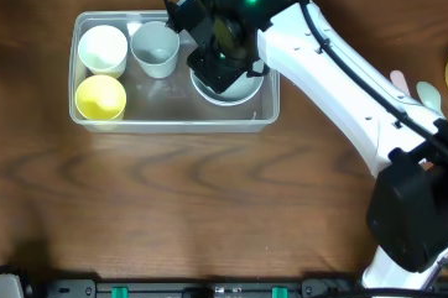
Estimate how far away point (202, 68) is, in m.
0.73
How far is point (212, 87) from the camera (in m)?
0.73
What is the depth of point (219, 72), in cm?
73.2
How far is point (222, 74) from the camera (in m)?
0.73
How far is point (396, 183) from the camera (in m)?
0.43
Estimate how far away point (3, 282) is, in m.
0.68
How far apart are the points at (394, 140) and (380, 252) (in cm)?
19.6
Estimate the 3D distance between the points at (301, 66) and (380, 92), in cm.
7.4
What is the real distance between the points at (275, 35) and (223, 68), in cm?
19.2
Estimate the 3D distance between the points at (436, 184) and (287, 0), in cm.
21.5
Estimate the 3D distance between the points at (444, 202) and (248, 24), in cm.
23.5
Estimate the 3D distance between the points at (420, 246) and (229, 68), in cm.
32.4
